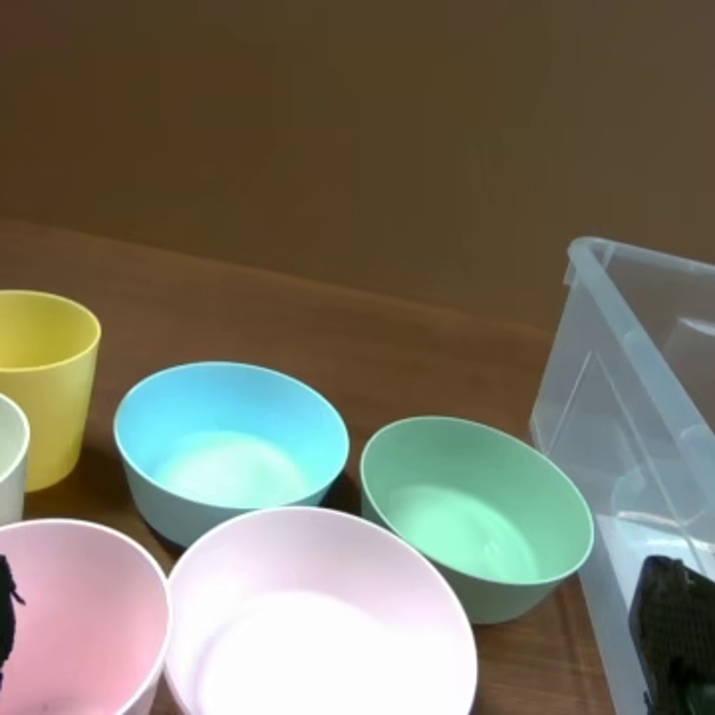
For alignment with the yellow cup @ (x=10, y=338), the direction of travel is left.
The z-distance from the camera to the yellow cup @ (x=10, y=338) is 13.2 in.
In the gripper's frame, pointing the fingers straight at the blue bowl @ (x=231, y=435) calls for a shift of 2.3 in left and 5.5 in down.
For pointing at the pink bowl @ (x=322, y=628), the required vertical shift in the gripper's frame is down.
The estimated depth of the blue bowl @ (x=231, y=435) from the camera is 15.3 in.
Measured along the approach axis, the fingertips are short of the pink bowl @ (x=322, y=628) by 5.1 in.
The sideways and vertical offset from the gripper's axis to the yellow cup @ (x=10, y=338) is 6.5 in left and 2.6 in down.
